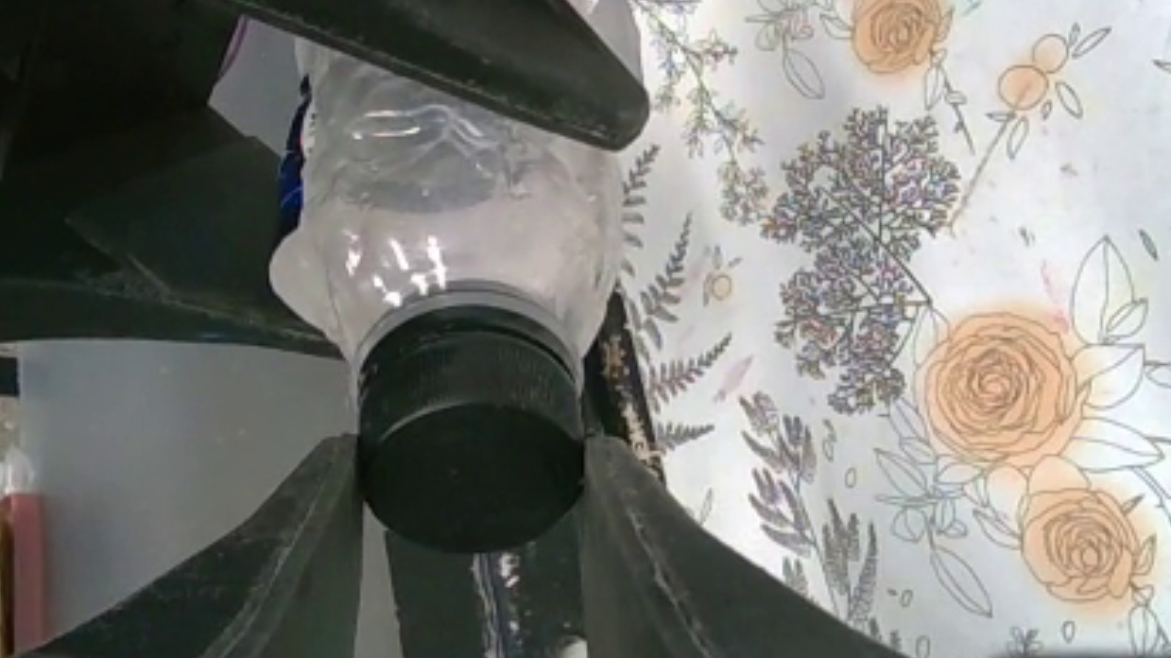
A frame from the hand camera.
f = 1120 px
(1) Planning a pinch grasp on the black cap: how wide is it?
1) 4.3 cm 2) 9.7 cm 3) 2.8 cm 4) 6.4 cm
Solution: 3
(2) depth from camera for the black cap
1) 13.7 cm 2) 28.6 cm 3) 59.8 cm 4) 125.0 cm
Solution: 1
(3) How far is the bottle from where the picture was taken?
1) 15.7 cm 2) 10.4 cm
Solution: 1
